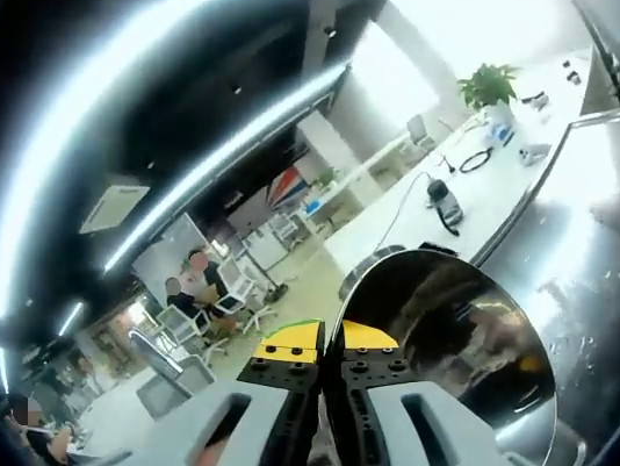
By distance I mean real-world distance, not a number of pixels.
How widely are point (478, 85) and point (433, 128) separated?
10.101ft

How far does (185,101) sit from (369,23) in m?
3.25

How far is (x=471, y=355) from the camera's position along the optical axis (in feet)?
0.48

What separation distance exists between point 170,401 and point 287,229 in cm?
502.4

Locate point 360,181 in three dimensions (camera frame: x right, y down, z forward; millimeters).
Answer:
(787, -791, 3729)

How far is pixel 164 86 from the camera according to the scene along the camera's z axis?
5.851 ft

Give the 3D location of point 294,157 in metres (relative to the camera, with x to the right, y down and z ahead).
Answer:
(-0.369, -1.751, 5.544)

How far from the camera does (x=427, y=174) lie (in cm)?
113.9

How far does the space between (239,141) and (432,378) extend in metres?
4.53

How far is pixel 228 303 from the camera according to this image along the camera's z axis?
2960 millimetres

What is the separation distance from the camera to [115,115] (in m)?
1.54

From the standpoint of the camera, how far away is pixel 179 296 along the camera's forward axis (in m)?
3.07

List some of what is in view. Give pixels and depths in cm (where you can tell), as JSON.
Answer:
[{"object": "coiled cable", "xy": [475, 160]}, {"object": "potted plant", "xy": [488, 85], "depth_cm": 83.8}, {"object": "white desk", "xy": [446, 219], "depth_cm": 63.6}, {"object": "stainless steel bowl", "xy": [453, 335], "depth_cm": 16.4}]

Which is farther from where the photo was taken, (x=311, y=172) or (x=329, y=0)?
(x=311, y=172)

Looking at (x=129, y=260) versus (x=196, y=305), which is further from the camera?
(x=129, y=260)

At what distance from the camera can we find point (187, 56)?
5.447 ft

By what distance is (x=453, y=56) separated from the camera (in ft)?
7.43

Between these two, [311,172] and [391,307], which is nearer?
[391,307]
